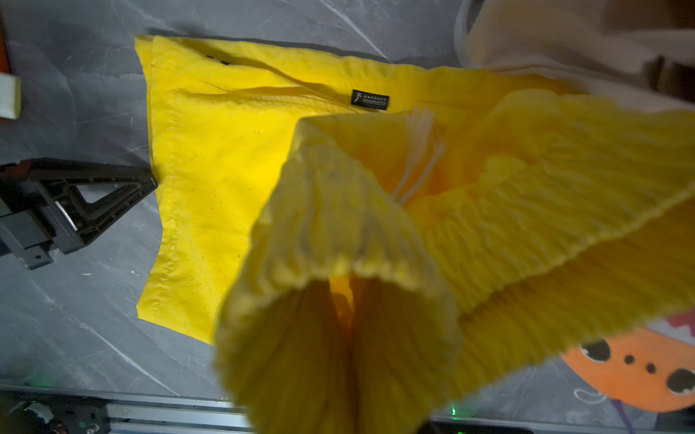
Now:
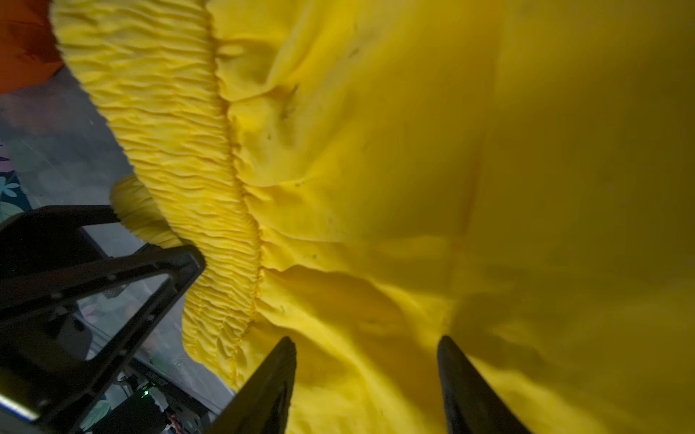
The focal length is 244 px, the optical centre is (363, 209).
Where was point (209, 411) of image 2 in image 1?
[107, 403]
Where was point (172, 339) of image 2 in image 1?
[71, 345]
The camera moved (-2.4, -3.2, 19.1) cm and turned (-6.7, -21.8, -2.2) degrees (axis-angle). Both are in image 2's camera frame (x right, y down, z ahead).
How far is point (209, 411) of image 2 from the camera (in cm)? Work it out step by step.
Same point in image 1: (107, 403)
Lens distortion: small, but non-square pixels can throw off triangulation
Estimated depth ≈ 30.2 cm
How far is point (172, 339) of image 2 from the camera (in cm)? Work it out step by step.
Same point in image 1: (71, 345)
Lens distortion: small, but non-square pixels can throw off triangulation
Estimated depth ≈ 29.0 cm
